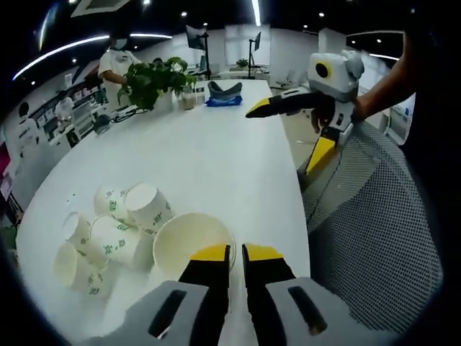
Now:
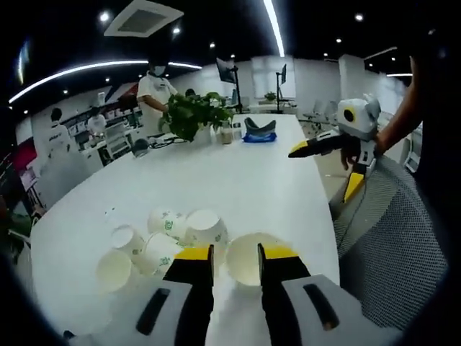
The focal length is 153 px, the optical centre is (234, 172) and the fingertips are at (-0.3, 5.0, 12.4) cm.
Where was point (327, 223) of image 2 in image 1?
[295, 196]
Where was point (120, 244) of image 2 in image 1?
[69, 234]
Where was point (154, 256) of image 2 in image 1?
[99, 243]
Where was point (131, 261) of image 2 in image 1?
[77, 252]
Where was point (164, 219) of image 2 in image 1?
[108, 199]
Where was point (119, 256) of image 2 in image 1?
[68, 248]
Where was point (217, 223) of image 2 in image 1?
[153, 199]
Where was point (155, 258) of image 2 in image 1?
[100, 246]
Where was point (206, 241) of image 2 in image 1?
[146, 222]
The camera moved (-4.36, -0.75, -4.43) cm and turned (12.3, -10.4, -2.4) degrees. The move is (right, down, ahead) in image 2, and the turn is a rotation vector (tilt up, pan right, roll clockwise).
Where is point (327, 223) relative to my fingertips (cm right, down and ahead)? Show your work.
Same point in image 1: (295, 196)
Lens distortion: too large to triangulate
Depth ≈ 27.0 cm
Right of the camera ≈ 20.0 cm
Down from the camera ≈ 11.0 cm
From the fingertips = (right, down, depth) - fingertips = (20.0, 11.0, 27.0) - (-0.3, 5.0, 12.4) = (20.3, 6.0, 14.6) cm
Between the fingers? no
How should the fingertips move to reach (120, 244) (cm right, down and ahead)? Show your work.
Same point in image 1: (69, 234)
Lens distortion: too large to triangulate
Depth ≈ 16.7 cm
Right of the camera ≈ -17.5 cm
Down from the camera ≈ 11.0 cm
From the fingertips = (right, down, depth) - fingertips = (-17.5, 11.0, 16.7) - (-0.3, 5.0, 12.4) = (-17.2, 6.0, 4.3) cm
Between the fingers? no
